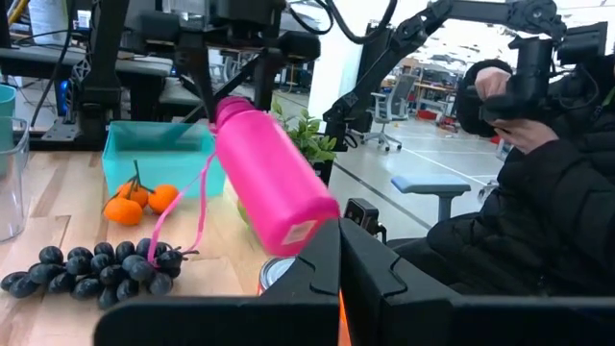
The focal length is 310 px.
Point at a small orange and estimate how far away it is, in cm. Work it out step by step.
Pixel: (165, 192)
Endpoints: (152, 208), (172, 185)
Size in the image = √((172 − 152)² + (208 − 185)²) = 30 px
Actual size ≈ 4.2 cm
Depth = focal length × actual size / size in the image = 310 × 4.2 / 30 = 43.4 cm
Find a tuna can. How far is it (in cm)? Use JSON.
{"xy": [276, 265], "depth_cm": 32.2}
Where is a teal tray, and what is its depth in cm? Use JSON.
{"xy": [160, 161], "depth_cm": 46.2}
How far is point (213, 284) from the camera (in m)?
0.33
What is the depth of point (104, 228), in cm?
39.3
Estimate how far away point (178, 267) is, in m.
0.32
